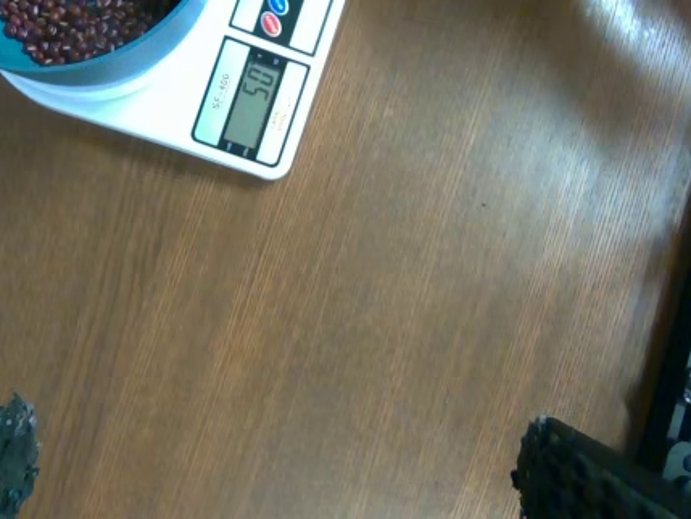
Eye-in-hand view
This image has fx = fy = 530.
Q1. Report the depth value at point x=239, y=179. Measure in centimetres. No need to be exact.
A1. Approximately 33 cm.

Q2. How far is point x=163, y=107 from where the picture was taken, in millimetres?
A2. Approximately 305 mm.

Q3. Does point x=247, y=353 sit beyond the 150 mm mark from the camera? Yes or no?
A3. Yes.

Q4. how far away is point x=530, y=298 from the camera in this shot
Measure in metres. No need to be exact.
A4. Approximately 0.34 m.

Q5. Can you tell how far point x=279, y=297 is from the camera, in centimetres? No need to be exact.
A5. Approximately 33 cm.

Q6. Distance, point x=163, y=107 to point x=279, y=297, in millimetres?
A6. Approximately 136 mm.

